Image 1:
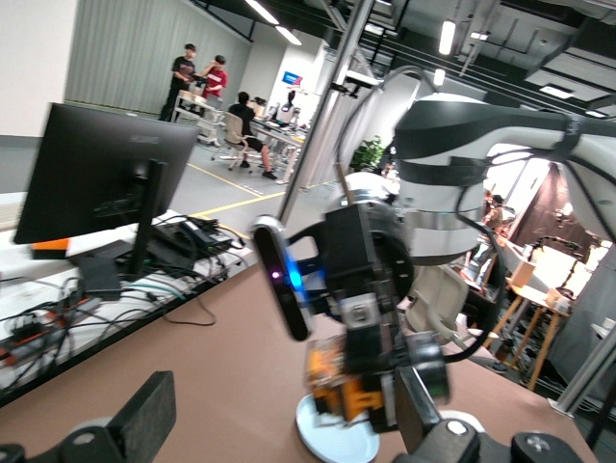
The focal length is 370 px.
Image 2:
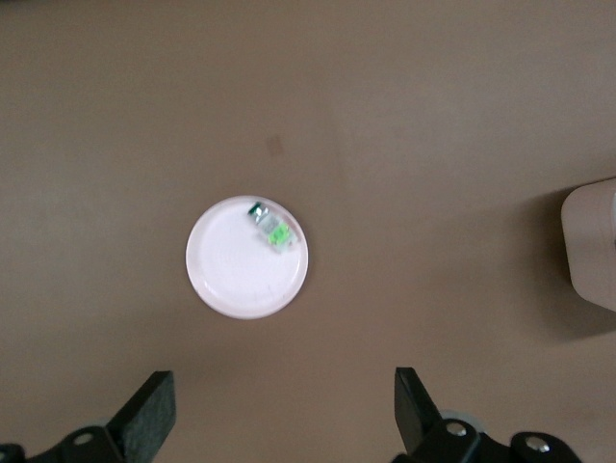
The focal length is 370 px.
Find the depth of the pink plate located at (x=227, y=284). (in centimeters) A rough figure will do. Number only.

58

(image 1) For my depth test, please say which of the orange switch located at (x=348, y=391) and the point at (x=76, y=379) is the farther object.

point at (x=76, y=379)

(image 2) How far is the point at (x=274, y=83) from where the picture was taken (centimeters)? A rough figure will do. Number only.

57

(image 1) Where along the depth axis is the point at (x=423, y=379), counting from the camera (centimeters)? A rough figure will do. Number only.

25

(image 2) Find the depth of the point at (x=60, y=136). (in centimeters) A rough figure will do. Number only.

55

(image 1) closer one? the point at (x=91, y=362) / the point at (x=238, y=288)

point at (x=91, y=362)

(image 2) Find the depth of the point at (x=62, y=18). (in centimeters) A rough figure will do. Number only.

54

